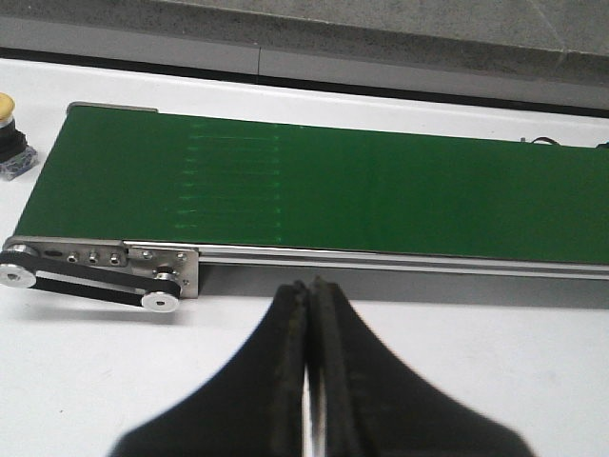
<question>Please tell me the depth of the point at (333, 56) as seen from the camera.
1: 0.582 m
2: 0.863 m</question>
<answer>1</answer>
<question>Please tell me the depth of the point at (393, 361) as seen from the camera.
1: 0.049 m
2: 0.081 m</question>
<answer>2</answer>
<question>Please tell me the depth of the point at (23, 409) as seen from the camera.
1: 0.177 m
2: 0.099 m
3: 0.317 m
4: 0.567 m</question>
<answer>3</answer>
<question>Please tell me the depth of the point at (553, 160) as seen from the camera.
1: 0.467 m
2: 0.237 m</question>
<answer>1</answer>
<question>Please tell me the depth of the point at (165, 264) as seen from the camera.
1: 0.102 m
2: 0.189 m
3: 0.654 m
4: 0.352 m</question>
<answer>4</answer>
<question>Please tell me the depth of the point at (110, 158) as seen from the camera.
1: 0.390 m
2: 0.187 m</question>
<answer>1</answer>
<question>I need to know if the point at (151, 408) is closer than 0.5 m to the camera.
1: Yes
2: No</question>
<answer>1</answer>
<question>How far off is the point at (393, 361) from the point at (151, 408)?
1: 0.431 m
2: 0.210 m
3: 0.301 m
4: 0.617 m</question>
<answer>3</answer>
